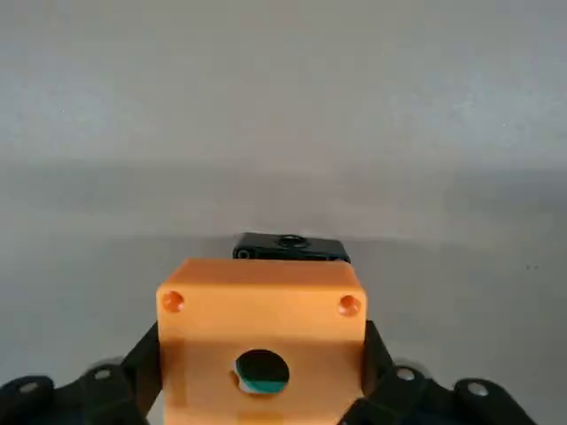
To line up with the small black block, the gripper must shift right.
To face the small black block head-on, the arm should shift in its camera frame up.
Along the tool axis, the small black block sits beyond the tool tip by 5.7 centimetres.
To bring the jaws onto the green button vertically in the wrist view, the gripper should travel 0.9 centimetres down.
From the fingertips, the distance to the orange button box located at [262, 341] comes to 3.1 centimetres.
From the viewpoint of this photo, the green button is 13.0 centimetres away.
